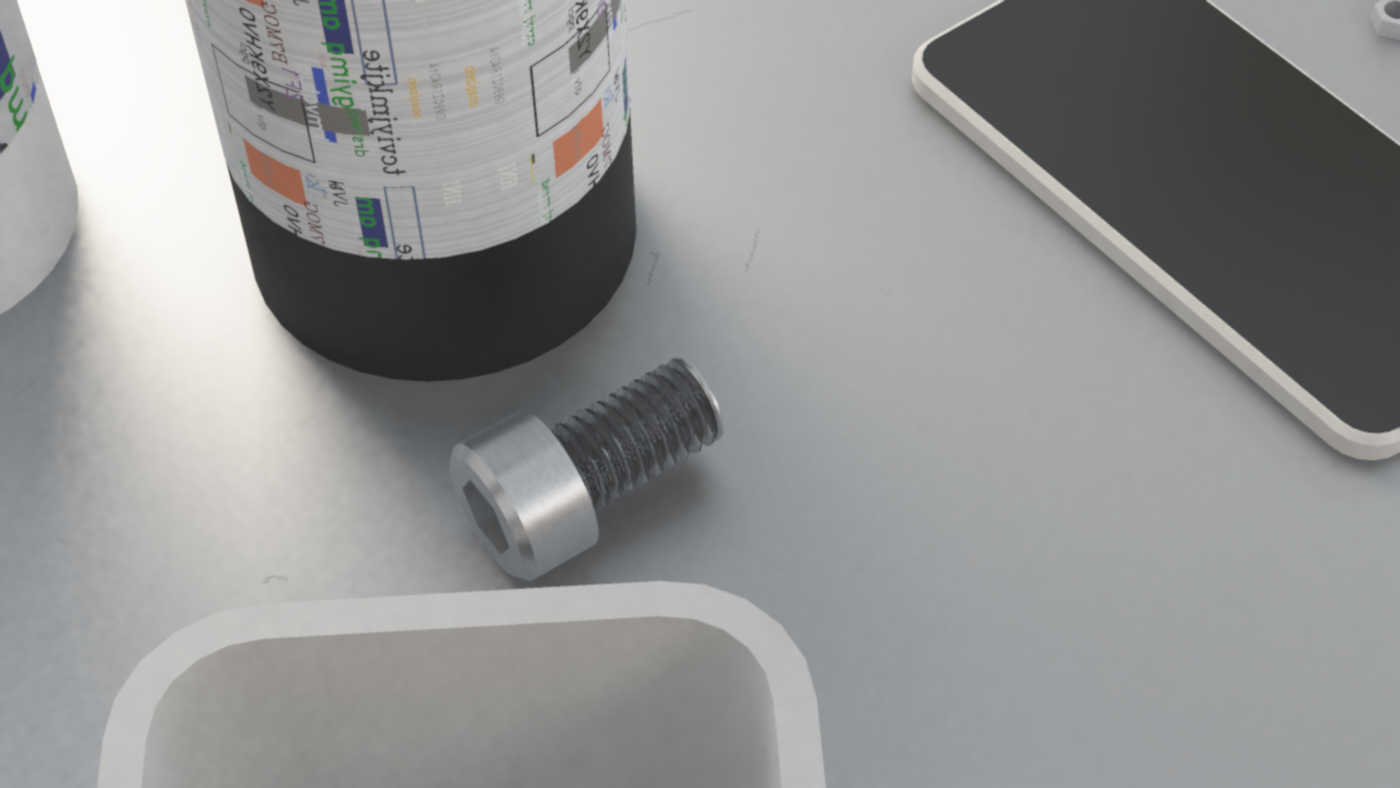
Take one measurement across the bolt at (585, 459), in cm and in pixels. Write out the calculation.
Actual span ≈ 5.6 cm
Endpoints: (471, 525), (710, 389)
Apparent span = sqrt((710 - 471)^2 + (525 - 389)^2) = 275 px
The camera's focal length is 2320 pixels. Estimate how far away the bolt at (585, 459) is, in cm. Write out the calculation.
Distance = focal length * actual span / apparent span = 2320 * 5.6 / 275 = 47.2 cm
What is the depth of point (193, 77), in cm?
56.3
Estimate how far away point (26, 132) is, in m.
0.499
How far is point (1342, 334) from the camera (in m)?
0.497
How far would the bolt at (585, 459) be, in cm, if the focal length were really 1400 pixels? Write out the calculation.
Distance = focal length * actual span / apparent span = 1400 * 5.6 / 275 = 28.5 cm
